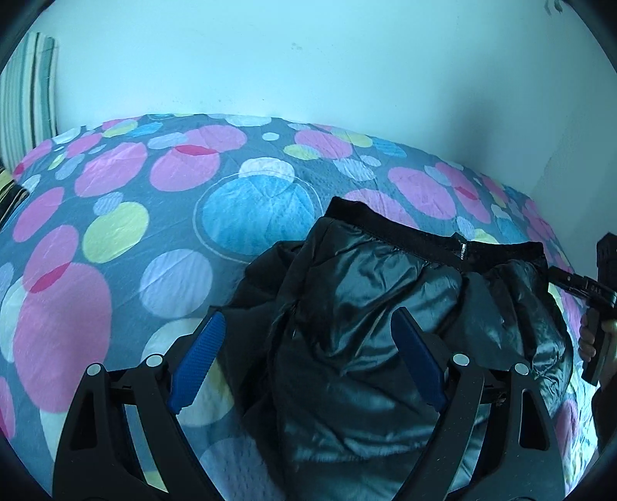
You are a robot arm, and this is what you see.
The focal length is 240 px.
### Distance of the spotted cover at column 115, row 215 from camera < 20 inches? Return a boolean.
True

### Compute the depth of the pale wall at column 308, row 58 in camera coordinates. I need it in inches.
16.2

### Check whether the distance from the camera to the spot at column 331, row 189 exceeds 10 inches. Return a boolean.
True

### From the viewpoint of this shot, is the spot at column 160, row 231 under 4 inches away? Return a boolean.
False

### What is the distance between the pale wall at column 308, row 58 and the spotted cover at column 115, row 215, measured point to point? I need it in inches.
19.5

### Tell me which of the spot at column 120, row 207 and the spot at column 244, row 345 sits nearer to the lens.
spot at column 244, row 345

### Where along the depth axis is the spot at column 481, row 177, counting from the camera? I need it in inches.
23.6

